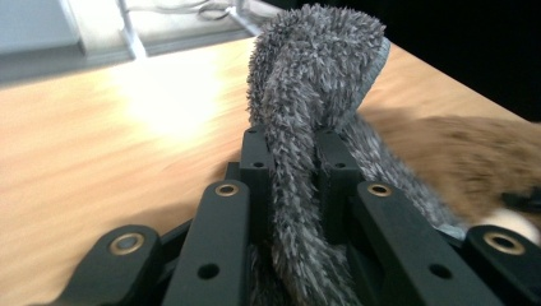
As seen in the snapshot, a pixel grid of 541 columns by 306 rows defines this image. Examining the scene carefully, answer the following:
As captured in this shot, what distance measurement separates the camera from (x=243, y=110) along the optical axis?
35.1 centimetres

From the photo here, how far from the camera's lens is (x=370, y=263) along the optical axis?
0.071 metres

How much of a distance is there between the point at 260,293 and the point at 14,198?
26.9 cm

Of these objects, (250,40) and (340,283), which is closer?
(340,283)

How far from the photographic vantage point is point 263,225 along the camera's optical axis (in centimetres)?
8.7

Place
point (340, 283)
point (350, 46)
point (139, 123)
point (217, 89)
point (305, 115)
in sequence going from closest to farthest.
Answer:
point (340, 283) → point (305, 115) → point (350, 46) → point (139, 123) → point (217, 89)

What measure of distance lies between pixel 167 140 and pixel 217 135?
2.14 inches

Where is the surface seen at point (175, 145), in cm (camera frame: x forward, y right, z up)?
(29.9, -10.2, 0.7)

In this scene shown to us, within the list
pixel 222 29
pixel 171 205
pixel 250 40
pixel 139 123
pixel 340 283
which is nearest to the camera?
pixel 340 283

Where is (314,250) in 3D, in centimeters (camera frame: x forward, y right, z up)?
(8.0, 1.3, -2.8)

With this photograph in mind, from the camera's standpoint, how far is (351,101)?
0.125 metres

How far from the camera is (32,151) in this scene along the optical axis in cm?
27.5

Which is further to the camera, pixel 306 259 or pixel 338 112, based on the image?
pixel 338 112

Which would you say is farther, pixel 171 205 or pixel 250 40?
pixel 250 40

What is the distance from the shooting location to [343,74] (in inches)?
4.80

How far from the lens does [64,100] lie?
330mm

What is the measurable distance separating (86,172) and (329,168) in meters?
0.267

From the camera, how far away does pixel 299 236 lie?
0.269 feet

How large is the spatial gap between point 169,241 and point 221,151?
233mm

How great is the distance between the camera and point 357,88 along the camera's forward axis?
0.417ft

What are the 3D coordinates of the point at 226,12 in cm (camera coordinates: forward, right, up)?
(190.8, -29.6, 97.5)

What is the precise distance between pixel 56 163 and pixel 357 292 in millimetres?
305

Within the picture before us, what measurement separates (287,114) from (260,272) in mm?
55
